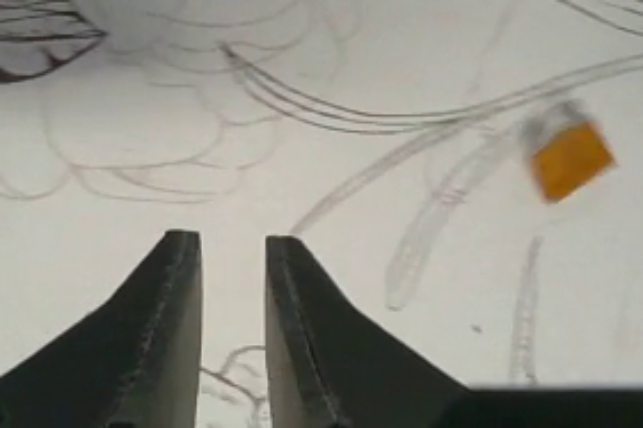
The true width of the orange fuse located at (566, 145) is 0.018 m.
The depth at the orange fuse located at (566, 145) is 0.213 m.
